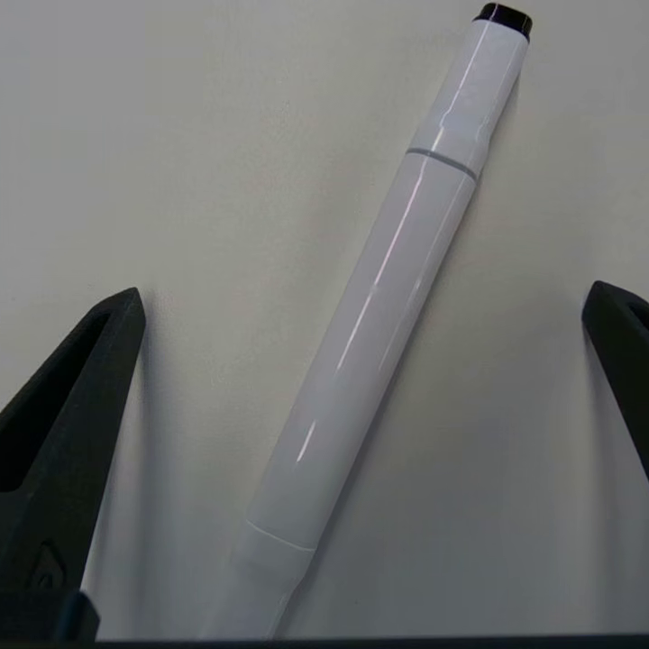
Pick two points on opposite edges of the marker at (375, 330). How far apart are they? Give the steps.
Actual span ≈ 1.6 cm
Endpoints: (334, 312), (405, 344)
Span in the image = √((405 − 334)² + (344 − 312)²) = 78 px
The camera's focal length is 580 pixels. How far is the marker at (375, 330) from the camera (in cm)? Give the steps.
Distance from the camera = focal length × actual span / span in the image = 580 × 1.6 / 78 = 11.9 cm
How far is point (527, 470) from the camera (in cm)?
12.6
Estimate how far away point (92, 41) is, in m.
0.137
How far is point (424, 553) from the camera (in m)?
0.125
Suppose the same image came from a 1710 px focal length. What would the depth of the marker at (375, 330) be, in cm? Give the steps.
Distance from the camera = focal length × actual span / span in the image = 1710 × 1.6 / 78 = 35.1 cm
